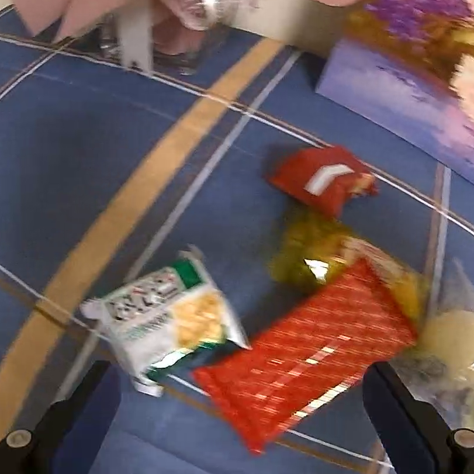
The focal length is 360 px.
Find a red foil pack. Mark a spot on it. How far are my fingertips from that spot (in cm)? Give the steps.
Where the fingertips would meet: at (238, 362), depth ≈ 13.1 cm
Red foil pack: at (320, 349), depth ≈ 19.4 cm
Forward = object depth - fingertip depth = 19.4 - 13.1 = 6.3 cm
Right of the fingertips ≈ 4.6 cm
Down from the fingertips ≈ 1.0 cm
Total distance = √(forward² + right² + down²) = √(6.3² + 4.6² + 1.0²) = 7.9 cm
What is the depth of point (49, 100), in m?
0.278
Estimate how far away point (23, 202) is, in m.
0.230
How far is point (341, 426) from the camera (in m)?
0.203
